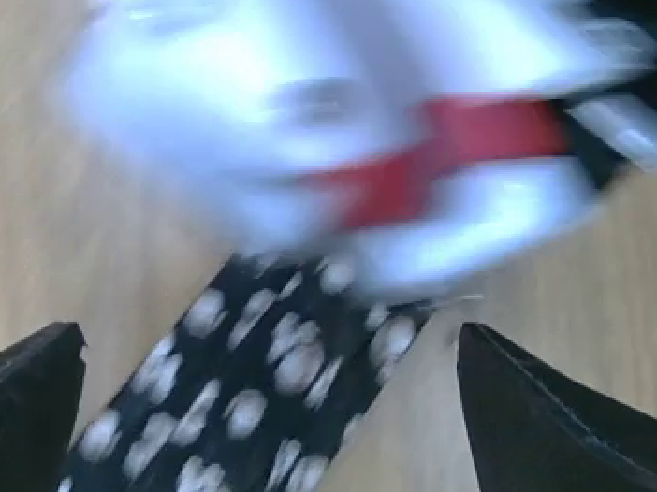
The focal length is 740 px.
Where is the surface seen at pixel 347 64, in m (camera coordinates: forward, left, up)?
(0.082, -0.002, 0.020)

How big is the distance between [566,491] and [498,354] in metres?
0.035

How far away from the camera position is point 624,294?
0.270 metres

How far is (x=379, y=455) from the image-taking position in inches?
10.04

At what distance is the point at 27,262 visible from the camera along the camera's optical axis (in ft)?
0.813

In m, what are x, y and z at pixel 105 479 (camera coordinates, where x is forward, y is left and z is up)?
(0.242, 0.075, -0.079)

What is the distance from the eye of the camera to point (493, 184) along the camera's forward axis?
0.251ft

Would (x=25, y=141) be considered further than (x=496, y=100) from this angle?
Yes

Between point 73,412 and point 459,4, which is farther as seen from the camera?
point 73,412

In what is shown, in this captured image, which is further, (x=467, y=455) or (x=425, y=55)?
(x=467, y=455)

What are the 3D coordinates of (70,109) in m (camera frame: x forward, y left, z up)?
(0.254, 0.091, 0.048)

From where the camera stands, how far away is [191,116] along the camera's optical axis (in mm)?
87

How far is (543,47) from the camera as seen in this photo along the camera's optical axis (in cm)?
8.3

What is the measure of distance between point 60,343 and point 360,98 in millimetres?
83

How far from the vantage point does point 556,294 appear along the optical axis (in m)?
0.267

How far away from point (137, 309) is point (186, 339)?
0.065 feet

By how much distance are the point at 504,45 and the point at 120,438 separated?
8.11 inches

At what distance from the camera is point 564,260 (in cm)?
26.9

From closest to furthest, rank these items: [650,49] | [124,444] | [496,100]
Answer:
1. [496,100]
2. [650,49]
3. [124,444]

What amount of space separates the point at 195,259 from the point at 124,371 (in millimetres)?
45

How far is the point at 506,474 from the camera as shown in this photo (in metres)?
0.119

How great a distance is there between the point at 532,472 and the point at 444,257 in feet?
0.149

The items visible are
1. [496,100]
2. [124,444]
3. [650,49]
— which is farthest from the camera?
[124,444]
